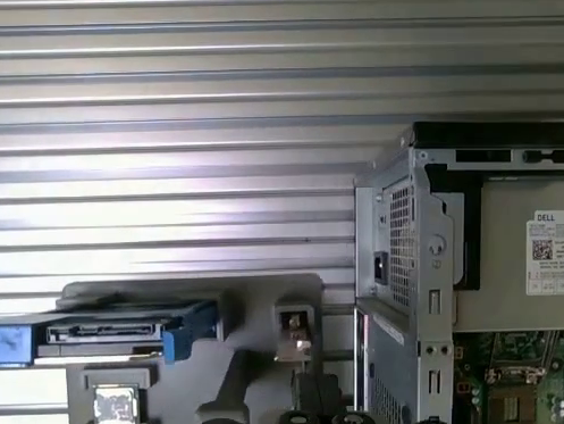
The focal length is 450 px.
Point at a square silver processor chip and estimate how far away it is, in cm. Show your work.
Position in the image: (116, 401)
Edges: (94, 406), (139, 406)
Size in pixels = 139 - 94 = 45 px
Real size ≈ 3.6 cm
Depth = focal length · real size / size in pixels = 450 · 3.6 / 45 = 36.0 cm
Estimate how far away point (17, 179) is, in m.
0.374
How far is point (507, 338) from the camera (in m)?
0.372
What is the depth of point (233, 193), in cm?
37.6
